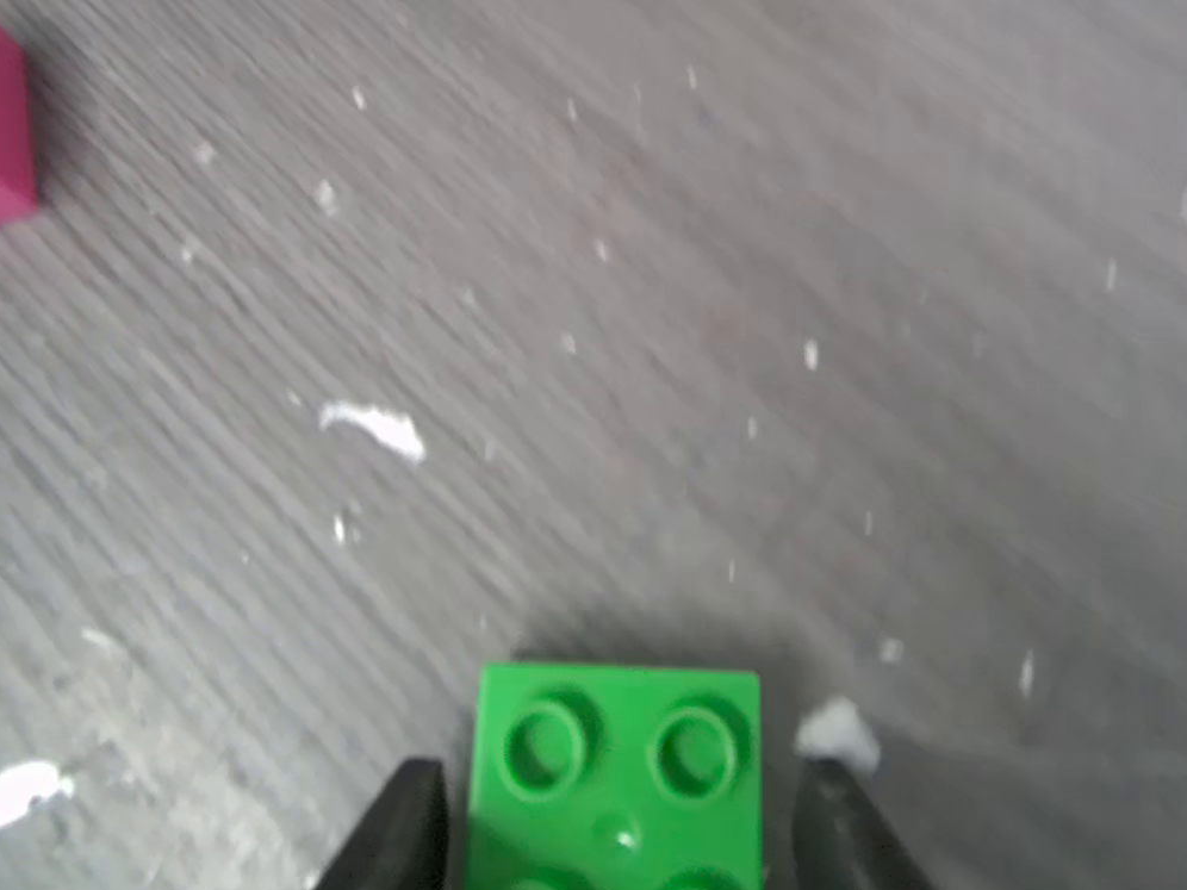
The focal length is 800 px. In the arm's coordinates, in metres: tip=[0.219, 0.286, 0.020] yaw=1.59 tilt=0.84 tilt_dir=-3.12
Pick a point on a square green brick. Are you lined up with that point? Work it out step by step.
Square green brick: pixel (614, 783)
Spot straight below the gripper: (653, 795)
Offset right in the image ≈ -0.004 m
Offset up in the image ≈ 0.002 m
Image right, in the arm's axes = (cos(yaw), sin(yaw)) = (cos(1.59), sin(1.59)) = (-0.019, 1.000)
Image up, in the arm's axes = (-sin(yaw), cos(yaw)) = (-1.000, -0.019)
Move = offset right × image right + offset up × image up = -0.004 × (-0.019, 1.000) + 0.002 × (-1.000, -0.019) = (-0.002, -0.004) m
New position = tip + move = (0.219, 0.286) + (-0.002, -0.004) = (0.217, 0.282) m
Length of the move = √((-0.002)² + (-0.004)²) = 0.004 m
Lined up (within 0.02 m)? 0.004 < 0.02, so yes
